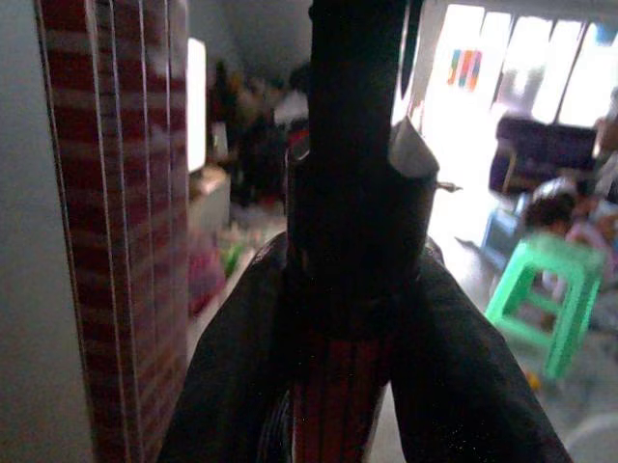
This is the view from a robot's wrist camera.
Which is farther out, the spot at pixel (76, 113) or the spot at pixel (151, 401)? spot at pixel (151, 401)
Could you check which is nearer to the camera, the spot at pixel (60, 274) or the spot at pixel (292, 321)? spot at pixel (292, 321)
Compute the norm of the vector from the spot at pixel (100, 65) to the spot at pixel (368, 348). Answer in metres. 0.411
What depth does the camera see the spot at pixel (368, 348) at? Answer in metres. 0.071
distance camera the spot at pixel (164, 21)
Answer in metres. 0.459
How far into the scene is the spot at pixel (100, 65), counting from the camera? Answer in metres. 0.374
